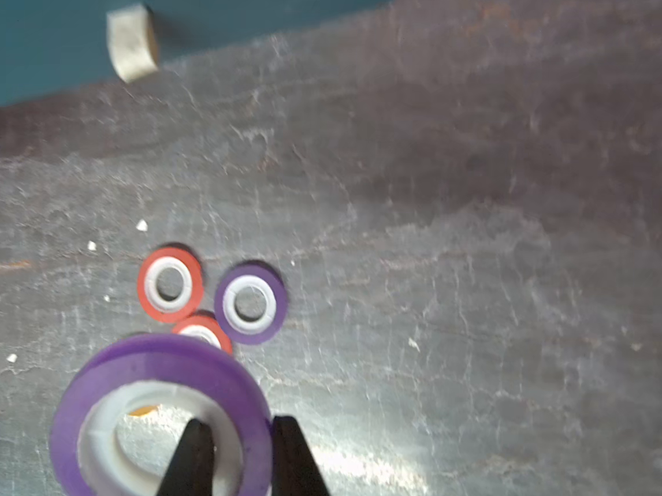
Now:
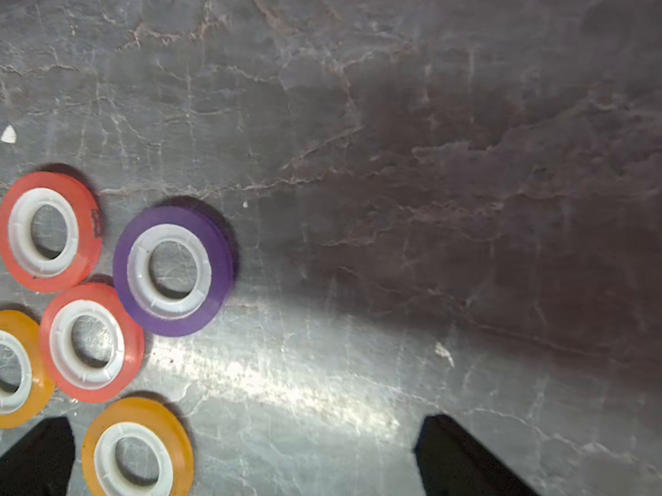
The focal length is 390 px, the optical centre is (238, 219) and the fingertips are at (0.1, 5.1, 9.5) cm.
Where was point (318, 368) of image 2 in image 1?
[342, 359]
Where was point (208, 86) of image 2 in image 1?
[268, 196]
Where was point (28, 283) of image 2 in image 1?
[157, 317]
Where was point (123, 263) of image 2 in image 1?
[220, 301]
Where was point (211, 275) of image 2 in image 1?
[275, 305]
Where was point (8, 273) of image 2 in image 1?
[141, 312]
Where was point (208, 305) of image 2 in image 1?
[274, 324]
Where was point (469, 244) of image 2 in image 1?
[421, 280]
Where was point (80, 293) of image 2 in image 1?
[192, 321]
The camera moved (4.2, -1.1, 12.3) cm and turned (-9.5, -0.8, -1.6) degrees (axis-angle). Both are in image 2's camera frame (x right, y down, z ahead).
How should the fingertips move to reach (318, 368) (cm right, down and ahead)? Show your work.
Match in image 1: (342, 359)
Lens distortion: small, but non-square pixels can throw off triangulation
Depth by eye ≈ 16.5 cm
Right of the camera ≈ 3.4 cm
Down from the camera ≈ 5.9 cm
Offset = (right, down, depth) - fingertips = (3.4, 5.9, 16.5) - (0.1, 5.1, 9.5) = (3.3, 0.8, 7.0) cm
Is that point where the fingertips would close? no
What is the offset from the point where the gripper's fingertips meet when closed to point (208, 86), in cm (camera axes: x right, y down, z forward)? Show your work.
Match in image 1: (268, 196)
Lens distortion: small
Corrected for the turn = (268, 196) rotated by (9.5, 0.8, 1.6) degrees = (276, 131)
Shift in x = 276 - 208 = 68 px
Pixels from centre = 276 - 238 = 38 px
Depth = (focal length * move right - pixels from centre * move ahead) / shift = (390 * 4.2 - 38 * 12.3) / 68 = (1638 - 467.4) / 68 = 1170.6 / 68 = 17.2 cm
Right of the camera ≈ -1.3 cm
Down from the camera ≈ -5.5 cm
Offset = (right, down, depth) - fingertips = (-1.3, -5.5, 17.2) - (0.1, 5.1, 9.5) = (-1.4, -10.6, 7.7) cm
Is that point where the fingertips would close? no
